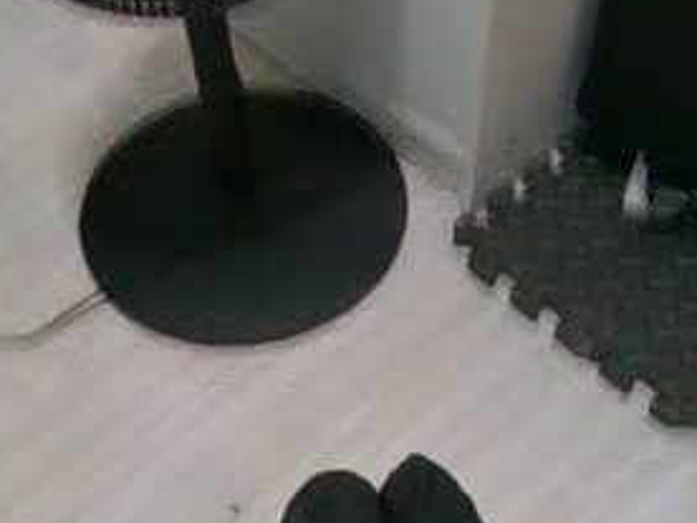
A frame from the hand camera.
Measured from the camera, the spot at (97, 509) is 835 mm away.
From the viewpoint of this photo, the spot at (299, 279) is 952 mm away.
Looking through the camera, the spot at (195, 39) is about 849 mm away.
The Euclidean distance from the spot at (97, 509) to the spot at (622, 319) measures 485 mm.
From where the picture was taken, the spot at (231, 266) is about 961 mm away.
From the viewpoint of this photo, the spot at (122, 377) is 912 mm away.
The scene depth at the spot at (544, 392) is 892 mm.
A straight line from the spot at (195, 39) to the spot at (299, 279) would be 237 mm long.
